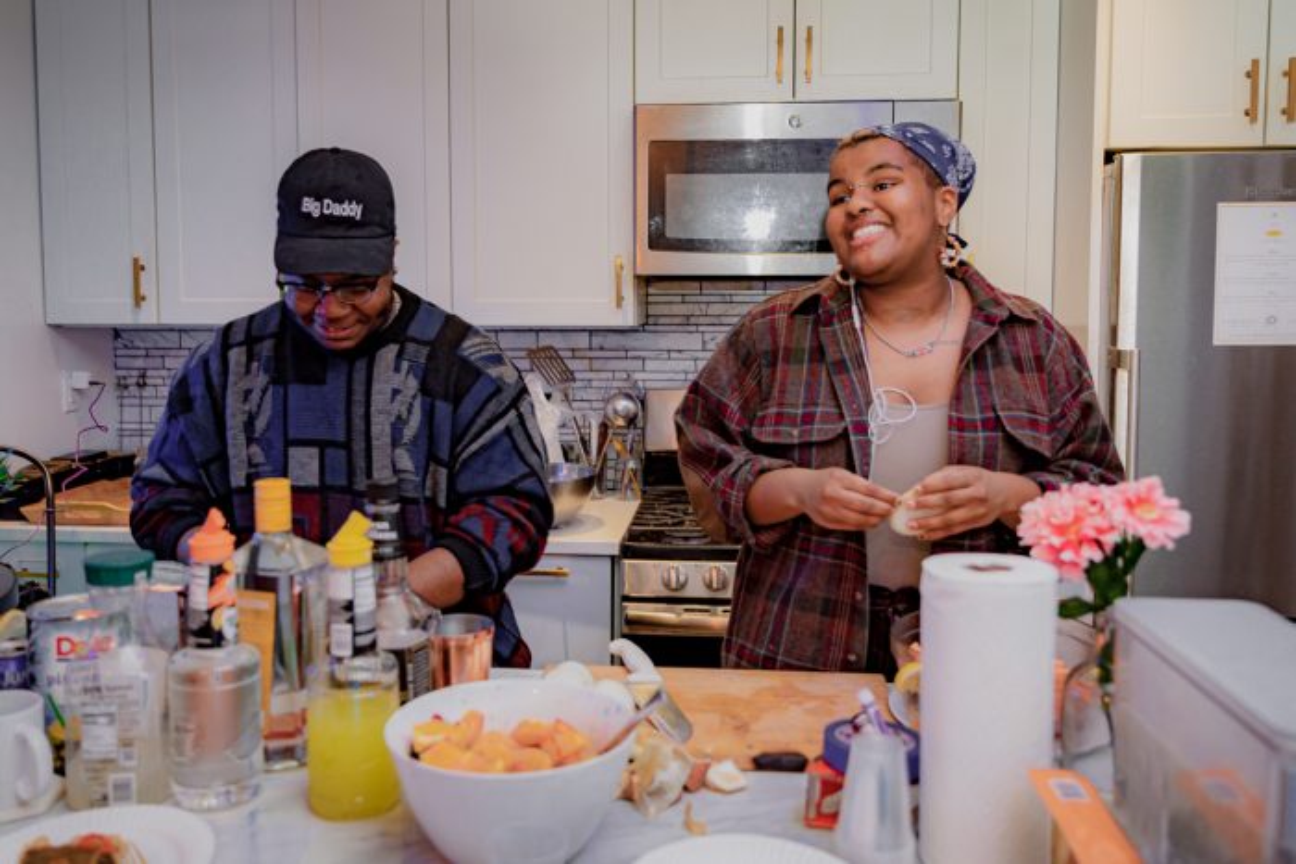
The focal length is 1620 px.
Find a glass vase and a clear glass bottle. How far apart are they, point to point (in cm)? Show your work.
Glass vase: pixel (1089, 709), depth ≈ 155.9 cm
Clear glass bottle: pixel (215, 687), depth ≈ 159.2 cm
Offset in the image plane ≈ 84.8 cm
Depth offset = 159.2 − 155.9 = 3.3 cm
Straight-line distance = √(offset in the image plane² + depth offset²) = √(84.8² + 3.3²) = 84.9 cm
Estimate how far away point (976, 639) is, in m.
1.47
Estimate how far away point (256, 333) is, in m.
2.25
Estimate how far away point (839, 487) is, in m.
2.08
